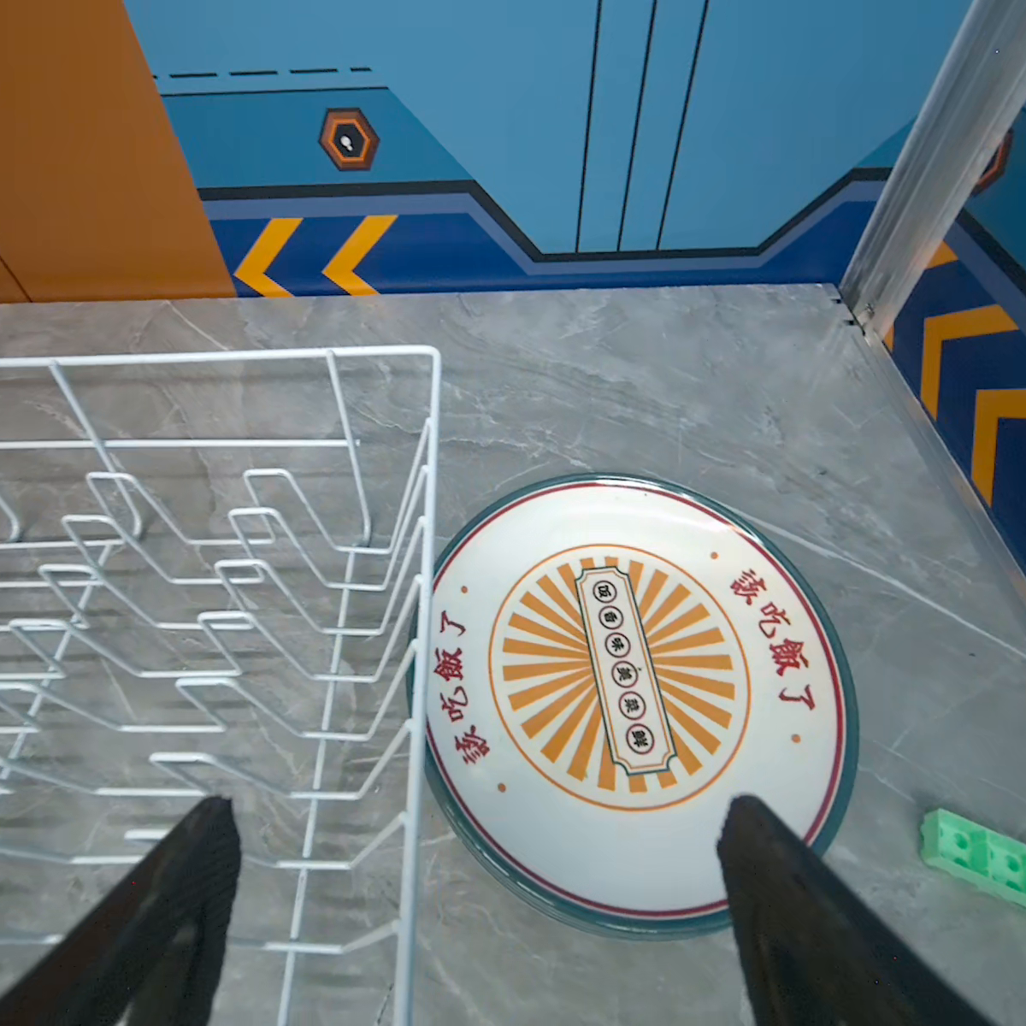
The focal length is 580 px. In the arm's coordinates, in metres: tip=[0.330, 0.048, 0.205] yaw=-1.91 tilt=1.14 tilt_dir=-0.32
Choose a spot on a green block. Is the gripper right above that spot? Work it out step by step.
Green block: at (1010, 870)
Going straight down, the gripper lands at: (500, 925)
Gap right in the picture ≈ 0.220 m
Gap up in the picture ≈ 0.015 m
Picture right, in the arm's axes = (cos(yaw), sin(yaw)) = (cos(-1.91), sin(-1.91)) = (-0.333, -0.943)
Picture up, in the arm's axes = (-sin(yaw), cos(yaw)) = (0.943, -0.333)
Move = gap right × picture right + gap up × picture up = 0.220 × (-0.333, -0.943) + 0.015 × (0.943, -0.333) = (-0.059, -0.212) m
Target = tip + move = (0.330, 0.048) + (-0.059, -0.212) = (0.271, -0.164) m
Length of the move = √((-0.059)² + (-0.212)²) = 0.220 m
Lined up (within 0.02 m)? 0.220 ≥ 0.02, so no
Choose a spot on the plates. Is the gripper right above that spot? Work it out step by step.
Plates: at (627, 676)
Going straight down, the gripper lands at: (500, 925)
Gap right in the picture ≈ 0.065 m
Gap up in the picture ≈ 0.091 m
Picture right, in the arm's axes = (cos(yaw), sin(yaw)) = (cos(-1.91), sin(-1.91)) = (-0.333, -0.943)
Picture up, in the arm's axes = (-sin(yaw), cos(yaw)) = (0.943, -0.333)
Move = gap right × picture right + gap up × picture up = 0.065 × (-0.333, -0.943) + 0.091 × (0.943, -0.333) = (0.064, -0.092) m
Target = tip + move = (0.330, 0.048) + (0.064, -0.092) = (0.394, -0.044) m
Length of the move = √(0.064² + (-0.092)²) = 0.112 m
Lined up (within 0.02 m)? 0.112 ≥ 0.02, so no
